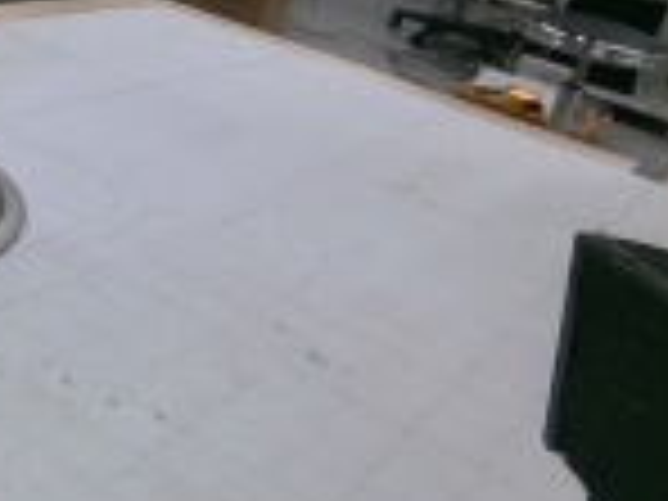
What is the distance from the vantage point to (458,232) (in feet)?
1.599

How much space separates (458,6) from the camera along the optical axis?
4.387 metres

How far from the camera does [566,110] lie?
266.4 centimetres

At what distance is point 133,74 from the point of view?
1.911 feet

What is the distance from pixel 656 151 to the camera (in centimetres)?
335.4

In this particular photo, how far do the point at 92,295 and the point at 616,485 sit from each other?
26.1 centimetres

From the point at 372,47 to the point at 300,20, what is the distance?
0.367 m

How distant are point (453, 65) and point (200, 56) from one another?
3174 millimetres

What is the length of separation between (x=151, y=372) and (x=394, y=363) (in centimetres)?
9.2

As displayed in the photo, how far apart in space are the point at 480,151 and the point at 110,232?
0.972 ft

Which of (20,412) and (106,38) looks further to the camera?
(106,38)

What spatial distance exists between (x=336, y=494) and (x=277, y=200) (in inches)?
8.16

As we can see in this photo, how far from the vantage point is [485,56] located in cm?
397.2

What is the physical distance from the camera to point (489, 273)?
453 mm

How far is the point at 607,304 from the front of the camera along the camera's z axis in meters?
0.103

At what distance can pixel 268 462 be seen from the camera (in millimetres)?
283

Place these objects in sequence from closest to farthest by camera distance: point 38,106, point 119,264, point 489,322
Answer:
point 119,264 → point 489,322 → point 38,106

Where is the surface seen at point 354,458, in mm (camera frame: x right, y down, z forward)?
(5, 61, 300)

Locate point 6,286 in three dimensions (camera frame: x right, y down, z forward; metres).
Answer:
(-0.113, 0.013, 0.327)

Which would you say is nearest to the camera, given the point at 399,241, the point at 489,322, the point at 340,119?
the point at 489,322

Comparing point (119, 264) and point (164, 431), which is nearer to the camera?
point (164, 431)

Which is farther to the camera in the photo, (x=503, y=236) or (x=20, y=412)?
(x=503, y=236)

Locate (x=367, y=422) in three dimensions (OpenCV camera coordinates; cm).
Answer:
(0.9, 5.4, 31.9)
